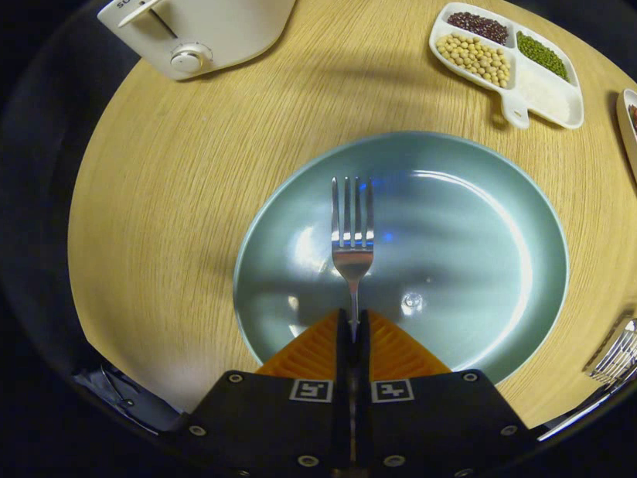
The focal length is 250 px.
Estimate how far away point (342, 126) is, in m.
0.173
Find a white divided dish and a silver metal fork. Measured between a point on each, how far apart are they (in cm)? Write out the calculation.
White divided dish: pixel (536, 91), depth ≈ 15.8 cm
Silver metal fork: pixel (351, 240), depth ≈ 14.8 cm
Gap in the image plane ≈ 21.7 cm
Depth gap = 15.8 − 14.8 = 1.0 cm
Total distance = √(gap in the image plane² + depth gap²) = √(21.7² + 1.0²) = 21.7 cm
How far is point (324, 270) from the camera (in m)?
0.149
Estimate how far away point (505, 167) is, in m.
0.132
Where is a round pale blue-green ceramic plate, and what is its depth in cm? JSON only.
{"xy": [464, 281], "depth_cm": 15.0}
